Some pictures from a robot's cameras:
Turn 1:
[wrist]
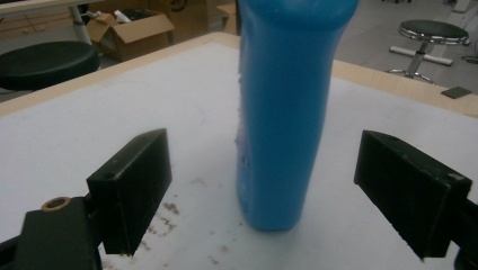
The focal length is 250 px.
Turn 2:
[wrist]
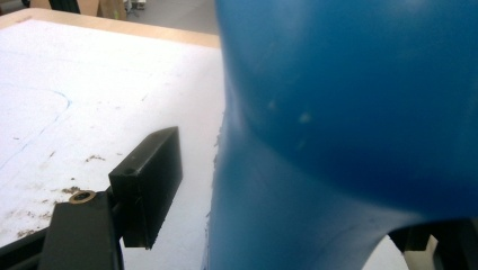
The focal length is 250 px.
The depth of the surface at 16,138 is 0.21 metres.
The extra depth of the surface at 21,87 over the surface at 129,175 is 0.19 metres.
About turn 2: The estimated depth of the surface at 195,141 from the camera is 0.23 metres.
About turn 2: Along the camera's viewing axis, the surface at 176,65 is 0.35 metres out.
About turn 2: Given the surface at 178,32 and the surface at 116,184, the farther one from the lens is the surface at 178,32.
